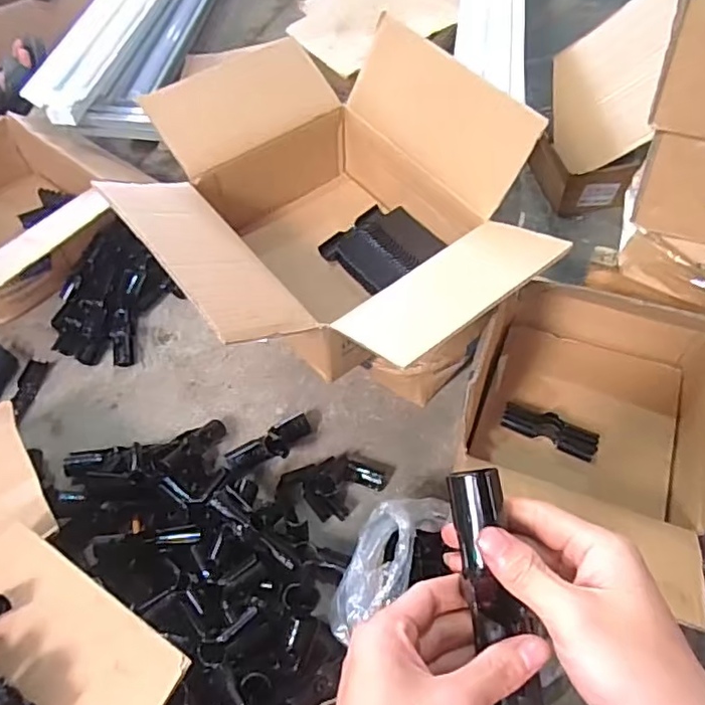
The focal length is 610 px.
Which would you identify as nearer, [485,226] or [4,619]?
[4,619]

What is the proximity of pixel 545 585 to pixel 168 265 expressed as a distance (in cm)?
51.0

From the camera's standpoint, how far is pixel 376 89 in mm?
863

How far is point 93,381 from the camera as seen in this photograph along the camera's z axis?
978 mm

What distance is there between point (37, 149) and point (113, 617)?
3.341 feet

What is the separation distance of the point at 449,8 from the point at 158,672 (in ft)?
4.316

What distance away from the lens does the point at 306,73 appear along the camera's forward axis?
0.907 metres

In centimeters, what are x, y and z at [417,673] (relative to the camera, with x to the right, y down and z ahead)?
(3.3, 16.0, 29.8)

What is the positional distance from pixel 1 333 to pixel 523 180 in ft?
3.255

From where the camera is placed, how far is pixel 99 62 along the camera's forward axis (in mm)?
1174

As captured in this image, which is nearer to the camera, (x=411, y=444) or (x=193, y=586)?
(x=193, y=586)

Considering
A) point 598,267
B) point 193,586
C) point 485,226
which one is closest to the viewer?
point 193,586

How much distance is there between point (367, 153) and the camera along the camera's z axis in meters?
0.951

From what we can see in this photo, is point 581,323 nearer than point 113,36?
Yes

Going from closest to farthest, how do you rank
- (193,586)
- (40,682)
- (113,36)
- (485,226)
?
(40,682), (193,586), (485,226), (113,36)

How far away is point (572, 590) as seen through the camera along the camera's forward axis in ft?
0.956

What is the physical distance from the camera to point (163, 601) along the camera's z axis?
0.698 meters

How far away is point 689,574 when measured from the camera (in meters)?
0.611

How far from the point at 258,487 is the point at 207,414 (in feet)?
0.492

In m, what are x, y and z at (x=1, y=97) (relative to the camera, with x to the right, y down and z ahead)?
(-0.700, -0.508, 1.245)

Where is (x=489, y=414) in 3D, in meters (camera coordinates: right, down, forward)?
(0.198, 0.091, 0.877)

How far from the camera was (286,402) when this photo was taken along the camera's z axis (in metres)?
0.950

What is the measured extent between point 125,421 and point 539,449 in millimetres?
617
